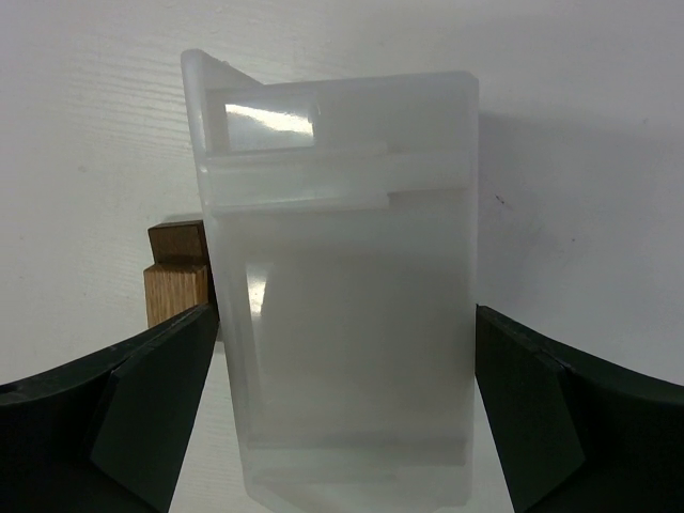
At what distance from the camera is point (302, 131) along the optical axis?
124mm

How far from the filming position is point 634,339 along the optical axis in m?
0.242

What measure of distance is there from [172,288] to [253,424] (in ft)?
0.346

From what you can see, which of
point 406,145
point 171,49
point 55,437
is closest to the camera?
point 55,437

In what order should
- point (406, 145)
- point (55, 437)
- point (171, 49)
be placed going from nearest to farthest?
point (55, 437)
point (406, 145)
point (171, 49)

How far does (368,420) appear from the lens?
0.142 meters

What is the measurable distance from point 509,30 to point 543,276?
5.12 inches

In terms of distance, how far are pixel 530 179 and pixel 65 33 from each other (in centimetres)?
25.6

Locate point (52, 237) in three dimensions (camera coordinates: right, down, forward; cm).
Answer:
(-17.0, -1.0, 24.8)

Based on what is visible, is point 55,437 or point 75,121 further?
point 75,121

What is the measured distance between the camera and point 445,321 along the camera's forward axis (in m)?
0.134

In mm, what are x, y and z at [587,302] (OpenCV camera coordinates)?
(142, 28, 238)

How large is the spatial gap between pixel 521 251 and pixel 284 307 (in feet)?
0.506

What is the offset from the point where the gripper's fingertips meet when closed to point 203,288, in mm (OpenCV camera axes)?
(-73, -3, 78)

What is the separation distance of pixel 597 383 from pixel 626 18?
0.205 metres

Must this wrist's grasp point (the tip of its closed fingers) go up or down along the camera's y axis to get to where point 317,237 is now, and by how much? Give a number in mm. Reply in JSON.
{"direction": "up", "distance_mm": 26}

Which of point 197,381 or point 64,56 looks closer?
point 197,381

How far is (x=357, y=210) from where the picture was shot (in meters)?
0.128

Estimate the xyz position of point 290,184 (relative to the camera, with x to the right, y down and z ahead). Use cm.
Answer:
(-1.4, -2.1, 12.7)

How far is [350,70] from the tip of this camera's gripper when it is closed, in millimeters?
132

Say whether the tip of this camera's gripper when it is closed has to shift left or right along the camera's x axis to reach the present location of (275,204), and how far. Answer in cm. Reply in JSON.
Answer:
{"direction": "left", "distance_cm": 1.9}

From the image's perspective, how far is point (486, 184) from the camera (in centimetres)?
22.4

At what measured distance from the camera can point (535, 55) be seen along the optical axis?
0.676 ft

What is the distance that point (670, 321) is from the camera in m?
0.238

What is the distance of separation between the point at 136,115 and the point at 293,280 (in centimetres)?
15.7

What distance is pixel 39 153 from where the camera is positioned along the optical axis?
9.25 inches

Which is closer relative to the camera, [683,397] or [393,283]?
[683,397]
